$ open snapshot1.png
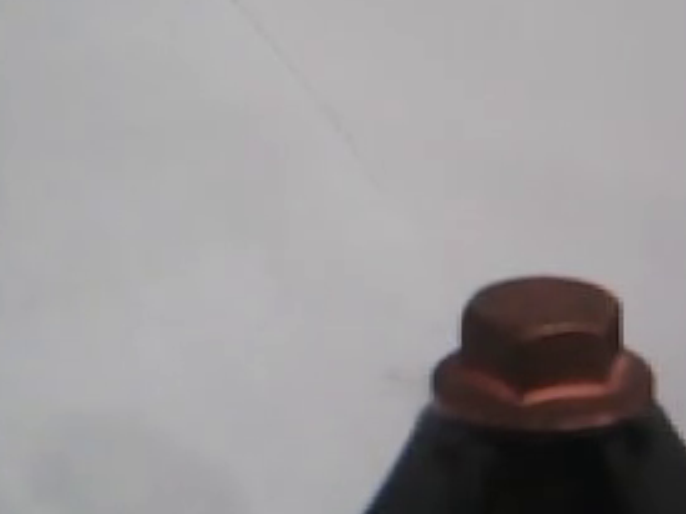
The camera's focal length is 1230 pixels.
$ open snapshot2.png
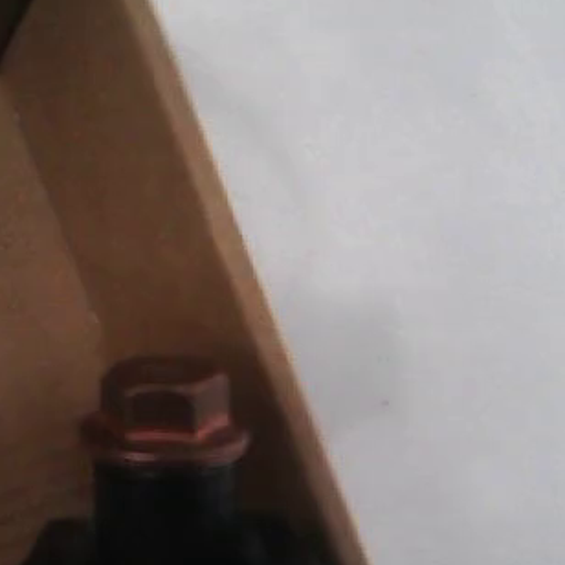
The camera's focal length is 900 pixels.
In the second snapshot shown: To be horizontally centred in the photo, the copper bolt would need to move right.
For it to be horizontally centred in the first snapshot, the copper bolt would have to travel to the left.
